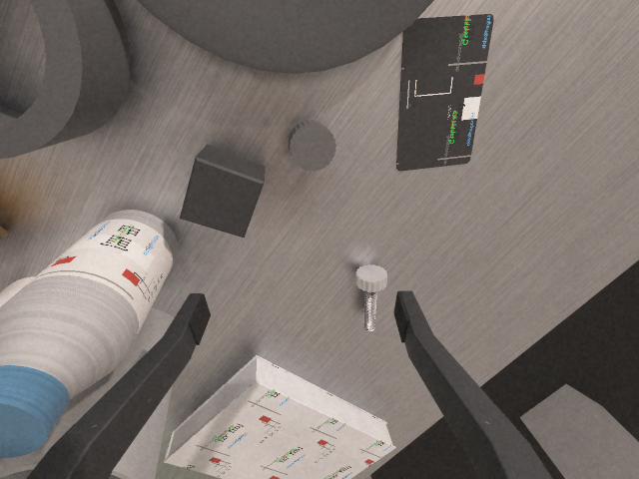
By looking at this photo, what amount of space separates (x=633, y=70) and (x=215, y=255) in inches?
12.23

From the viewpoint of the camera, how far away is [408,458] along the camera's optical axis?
7.579 ft

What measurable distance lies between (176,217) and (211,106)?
7.5 cm

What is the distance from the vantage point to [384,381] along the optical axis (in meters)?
0.316

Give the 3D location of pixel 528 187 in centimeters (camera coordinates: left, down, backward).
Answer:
(-16.0, -4.0, -23.2)

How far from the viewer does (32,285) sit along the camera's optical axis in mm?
124

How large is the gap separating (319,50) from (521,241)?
0.727 feet

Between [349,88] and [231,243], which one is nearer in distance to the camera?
[349,88]

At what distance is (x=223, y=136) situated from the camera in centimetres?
18.3

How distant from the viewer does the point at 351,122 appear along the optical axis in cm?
19.0

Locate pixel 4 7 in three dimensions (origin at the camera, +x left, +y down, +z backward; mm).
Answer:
(148, -109, -143)

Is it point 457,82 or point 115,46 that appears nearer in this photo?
point 115,46

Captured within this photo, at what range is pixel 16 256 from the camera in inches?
7.80

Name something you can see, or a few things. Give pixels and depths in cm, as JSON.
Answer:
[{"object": "bolt", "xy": [370, 282], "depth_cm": 22.3}, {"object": "book", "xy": [277, 430], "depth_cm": 28.1}, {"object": "block", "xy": [223, 191], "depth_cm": 16.2}, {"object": "card", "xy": [441, 89], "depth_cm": 18.8}, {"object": "cap", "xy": [312, 146], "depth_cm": 17.8}, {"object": "bottle", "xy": [77, 322], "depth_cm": 11.8}]

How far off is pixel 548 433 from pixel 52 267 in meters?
2.905

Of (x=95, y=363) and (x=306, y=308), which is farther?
(x=306, y=308)

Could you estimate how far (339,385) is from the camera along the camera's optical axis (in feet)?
1.011

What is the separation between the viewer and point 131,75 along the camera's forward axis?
0.162m
